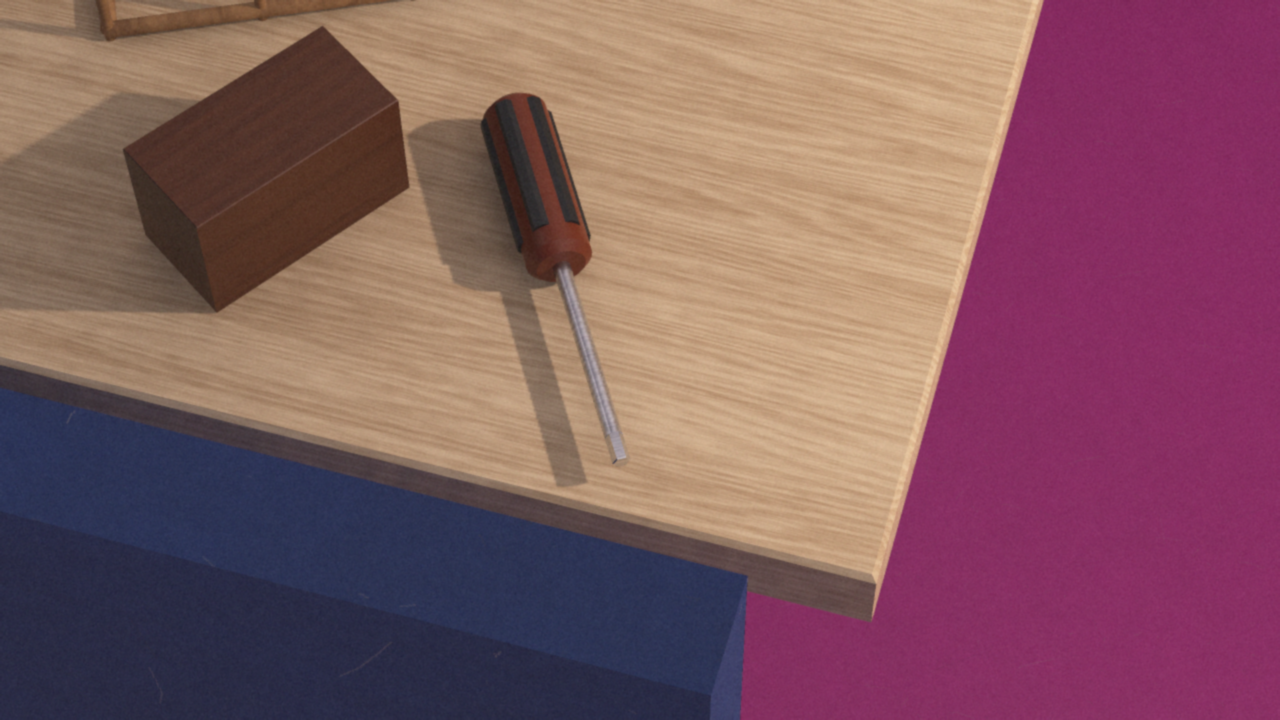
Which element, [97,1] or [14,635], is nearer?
[14,635]

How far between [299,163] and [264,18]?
0.380 feet

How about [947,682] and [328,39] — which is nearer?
[328,39]

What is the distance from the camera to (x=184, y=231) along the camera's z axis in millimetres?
907

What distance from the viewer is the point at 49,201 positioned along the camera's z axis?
3.151ft

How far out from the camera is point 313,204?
3.048ft

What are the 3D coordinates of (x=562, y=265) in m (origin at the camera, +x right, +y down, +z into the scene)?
(-0.026, -0.032, 0.925)

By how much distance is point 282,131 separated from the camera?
0.914 metres

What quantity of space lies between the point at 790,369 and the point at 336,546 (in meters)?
0.527

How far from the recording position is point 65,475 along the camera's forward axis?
1.342ft

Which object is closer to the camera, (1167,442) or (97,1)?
(97,1)

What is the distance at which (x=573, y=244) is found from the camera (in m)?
0.923

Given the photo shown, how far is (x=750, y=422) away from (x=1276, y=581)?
92.4 cm

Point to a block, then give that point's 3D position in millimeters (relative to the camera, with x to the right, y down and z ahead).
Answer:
[269, 167], at (-122, -63, 906)

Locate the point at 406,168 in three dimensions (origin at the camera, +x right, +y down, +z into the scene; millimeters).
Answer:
(-81, -66, 953)

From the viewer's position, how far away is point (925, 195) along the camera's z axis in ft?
3.147

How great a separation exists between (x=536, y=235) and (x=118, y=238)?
0.148 metres

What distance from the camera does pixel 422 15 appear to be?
1.006m
